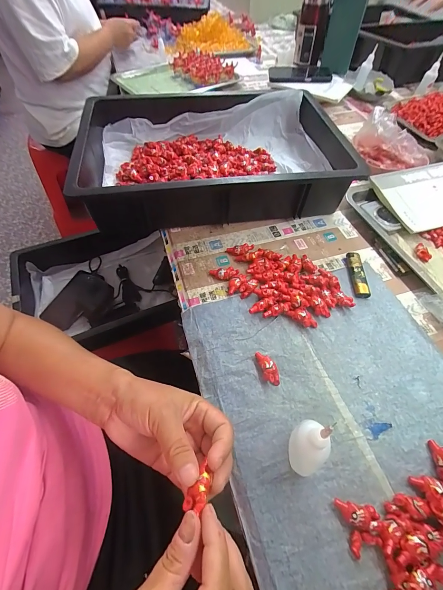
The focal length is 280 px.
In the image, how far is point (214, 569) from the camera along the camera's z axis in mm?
171

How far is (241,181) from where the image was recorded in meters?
0.406

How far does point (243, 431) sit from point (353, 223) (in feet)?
1.304

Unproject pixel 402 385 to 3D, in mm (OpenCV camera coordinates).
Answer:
(215, 107, 332)

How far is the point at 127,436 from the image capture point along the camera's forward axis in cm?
26.3

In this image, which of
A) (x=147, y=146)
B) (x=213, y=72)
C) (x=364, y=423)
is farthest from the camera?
(x=213, y=72)

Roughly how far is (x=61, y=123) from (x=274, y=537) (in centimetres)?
132.3

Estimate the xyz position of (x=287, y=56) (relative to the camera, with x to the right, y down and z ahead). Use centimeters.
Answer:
(22.0, -79.1, 92.9)

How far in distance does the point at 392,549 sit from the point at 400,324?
0.805 ft

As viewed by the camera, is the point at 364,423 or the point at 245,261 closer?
the point at 364,423

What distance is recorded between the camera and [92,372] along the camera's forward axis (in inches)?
11.32

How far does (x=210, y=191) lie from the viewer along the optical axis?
0.411 meters

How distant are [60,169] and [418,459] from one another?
1.414m

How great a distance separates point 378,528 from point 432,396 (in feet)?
0.519

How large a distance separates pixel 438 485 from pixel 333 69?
933 millimetres

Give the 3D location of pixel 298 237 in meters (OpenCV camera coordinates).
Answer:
(0.131, -0.097, 0.475)

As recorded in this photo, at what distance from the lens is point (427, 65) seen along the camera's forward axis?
0.724 m

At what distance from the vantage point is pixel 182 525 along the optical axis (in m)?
0.195

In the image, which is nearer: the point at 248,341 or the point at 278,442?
the point at 278,442

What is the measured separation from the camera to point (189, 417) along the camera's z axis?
267mm

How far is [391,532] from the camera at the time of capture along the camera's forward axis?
245 millimetres

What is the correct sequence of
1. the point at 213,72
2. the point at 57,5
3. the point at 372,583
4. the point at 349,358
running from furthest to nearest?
the point at 57,5 > the point at 213,72 > the point at 349,358 > the point at 372,583
